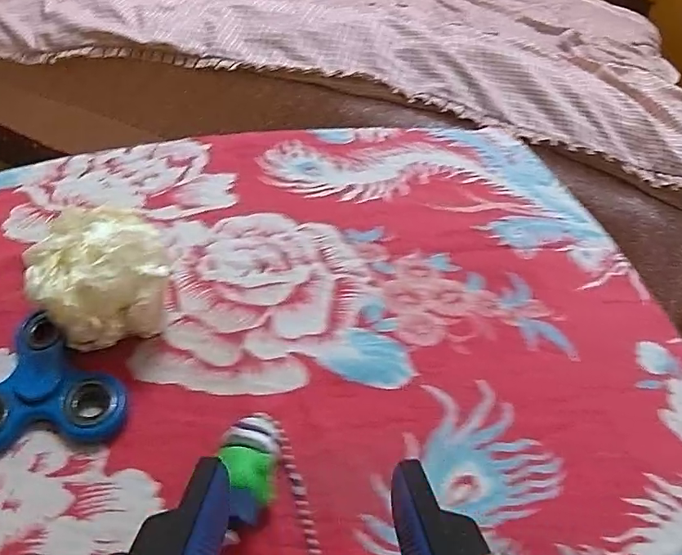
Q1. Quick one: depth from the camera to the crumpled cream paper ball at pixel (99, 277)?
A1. 162 millimetres.

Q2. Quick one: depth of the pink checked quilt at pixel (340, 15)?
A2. 720 millimetres.

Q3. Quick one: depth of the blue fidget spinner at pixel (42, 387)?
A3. 162 millimetres.

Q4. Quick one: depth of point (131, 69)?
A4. 764 millimetres.

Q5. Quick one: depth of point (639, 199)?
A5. 567 millimetres.

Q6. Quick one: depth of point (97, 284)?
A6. 161 millimetres.

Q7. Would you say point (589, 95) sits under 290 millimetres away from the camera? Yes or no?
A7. No.

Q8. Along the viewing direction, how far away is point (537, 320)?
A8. 235 millimetres.

